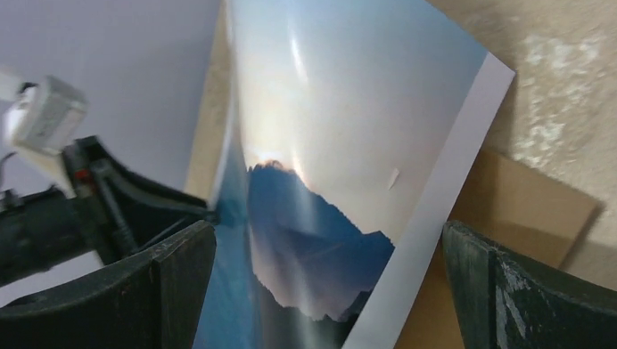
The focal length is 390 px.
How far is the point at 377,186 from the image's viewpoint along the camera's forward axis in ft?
0.52

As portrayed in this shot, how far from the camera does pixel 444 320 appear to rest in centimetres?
16.9

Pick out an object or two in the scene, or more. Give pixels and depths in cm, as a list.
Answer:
- board (517, 199): 14.8 cm

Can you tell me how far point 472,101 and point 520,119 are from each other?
0.068ft

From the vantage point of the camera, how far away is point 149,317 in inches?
3.84

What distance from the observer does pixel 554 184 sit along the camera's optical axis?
0.14 m

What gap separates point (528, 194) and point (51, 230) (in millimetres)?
307

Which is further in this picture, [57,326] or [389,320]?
[389,320]

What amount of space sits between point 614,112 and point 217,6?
17.70 inches

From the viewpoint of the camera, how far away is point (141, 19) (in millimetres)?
441

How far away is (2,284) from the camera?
28.3 cm

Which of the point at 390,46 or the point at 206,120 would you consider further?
the point at 206,120

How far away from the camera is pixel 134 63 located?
0.45m

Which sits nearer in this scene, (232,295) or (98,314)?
(98,314)

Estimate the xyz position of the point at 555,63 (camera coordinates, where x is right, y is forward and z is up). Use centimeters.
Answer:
(9.4, 14.2, 4.2)

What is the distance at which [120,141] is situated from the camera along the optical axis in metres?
0.47

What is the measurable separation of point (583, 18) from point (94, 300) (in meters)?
0.17

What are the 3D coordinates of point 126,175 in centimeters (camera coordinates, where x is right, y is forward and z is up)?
(-14.3, 31.2, -0.1)
